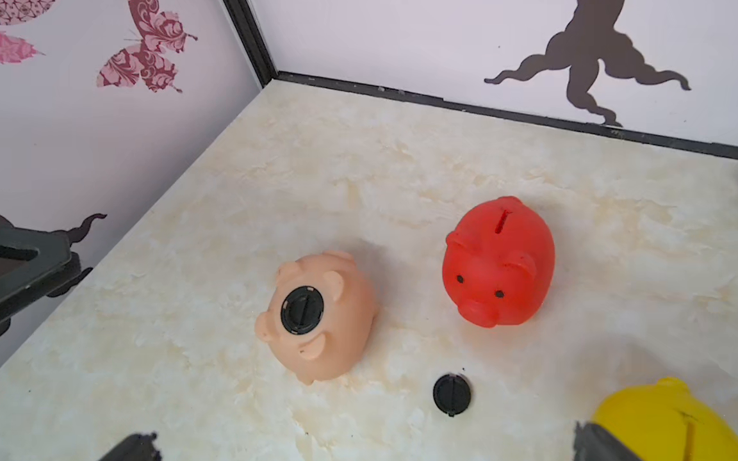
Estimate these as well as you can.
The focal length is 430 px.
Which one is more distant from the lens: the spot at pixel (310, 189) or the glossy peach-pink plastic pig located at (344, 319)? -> the spot at pixel (310, 189)
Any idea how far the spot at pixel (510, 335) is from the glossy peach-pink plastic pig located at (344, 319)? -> 178mm
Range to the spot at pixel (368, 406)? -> 446mm
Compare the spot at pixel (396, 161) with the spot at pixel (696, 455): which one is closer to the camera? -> the spot at pixel (696, 455)
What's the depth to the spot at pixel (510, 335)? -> 455mm
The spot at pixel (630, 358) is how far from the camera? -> 416mm
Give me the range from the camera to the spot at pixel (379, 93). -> 777mm
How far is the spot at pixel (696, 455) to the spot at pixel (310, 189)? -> 520mm
